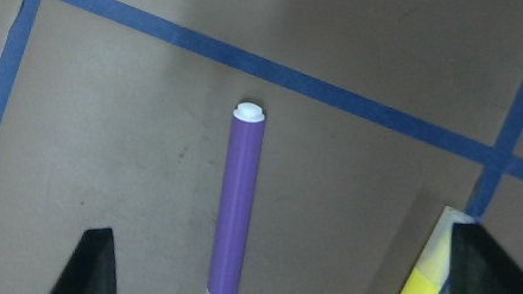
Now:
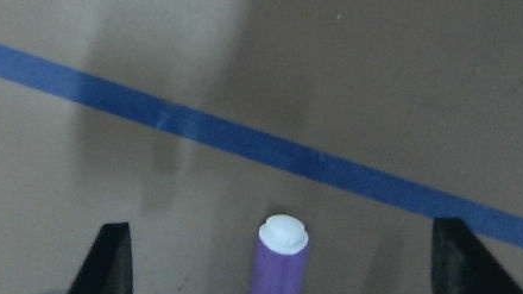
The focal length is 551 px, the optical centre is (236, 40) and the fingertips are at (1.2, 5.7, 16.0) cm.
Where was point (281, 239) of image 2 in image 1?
[247, 115]
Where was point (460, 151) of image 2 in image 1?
[363, 65]
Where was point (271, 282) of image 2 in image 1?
[240, 143]
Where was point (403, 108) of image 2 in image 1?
[326, 35]
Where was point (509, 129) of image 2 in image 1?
[392, 51]
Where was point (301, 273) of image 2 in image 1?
[260, 138]
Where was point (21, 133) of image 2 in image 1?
[86, 43]
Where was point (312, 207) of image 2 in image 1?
[268, 99]
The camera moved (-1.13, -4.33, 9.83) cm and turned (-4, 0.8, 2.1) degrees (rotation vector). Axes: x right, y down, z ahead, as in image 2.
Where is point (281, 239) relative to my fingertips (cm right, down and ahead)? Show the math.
Match in image 1: (247, 115)
Lens distortion: small
Corrected for the turn = (247, 115) rotated by (4, -0.8, -2.1) degrees = (241, 76)
Shift in y = 76 - 239 = -163 px
Pixels from centre = 76 - 40 = 36 px
Depth = (focal length × move down - pixels from centre × move ahead) / shift = (551 × (-4.33) - 36 × 9.83) / (-163) = (-2385.83 - 353.88) / (-163) = -2739.71 / (-163) = 16.8 cm
Right of the camera = (x - centre x) × depth / focal length = (281 - 236) × 16.8 / 551 = 1.4 cm
Down from the camera = (y - centre y) × depth / focal length = (239 - 40) × 16.8 / 551 = 6.1 cm
From the fingertips = (right, down, depth) - fingertips = (1.4, 6.1, 16.8) - (1.2, 5.7, 16.0) = (0.2, 0.4, 0.8) cm
Would the fingertips close on that exact spot? maybe
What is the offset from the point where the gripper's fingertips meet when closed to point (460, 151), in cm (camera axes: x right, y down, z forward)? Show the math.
Match in image 1: (363, 65)
Lens distortion: small
Corrected for the turn = (363, 65) rotated by (4, -0.8, -2.1) degrees = (355, 22)
Shift in y = 22 - 151 = -129 px
Pixels from centre = 22 - 40 = -18 px
Depth = (focal length × move down - pixels from centre × move ahead) / shift = (551 × (-4.33) - (-18) × 9.83) / (-129) = (-2385.83 - (-176.94)) / (-129) = -2208.89 / (-129) = 17.1 cm
Right of the camera = (x - centre x) × depth / focal length = (460 - 236) × 17.1 / 551 = 7.0 cm
Down from the camera = (y - centre y) × depth / focal length = (151 - 40) × 17.1 / 551 = 3.4 cm
From the fingertips = (right, down, depth) - fingertips = (7.0, 3.4, 17.1) - (1.2, 5.7, 16.0) = (5.8, -2.3, 1.1) cm
Would the fingertips close on that exact spot? no
